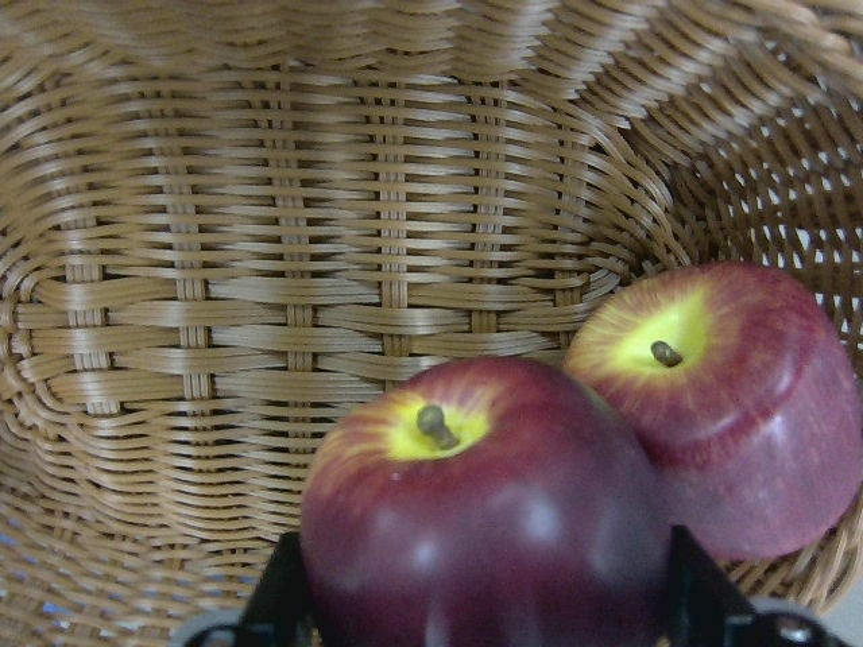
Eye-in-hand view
Relative to my fingertips, how far to the side is the red apple at <730, 403>?
Answer: 0.061 m right.
In this picture, how far from the camera is the red apple at <730, 403>?
Answer: 0.154 m.
I need the distance between the fingertips and the maroon apple at <484, 527>.
Answer: 0.054 m.
In the image, to point at the red apple at <730, 403>, up or down for the end effector?
Answer: Up.
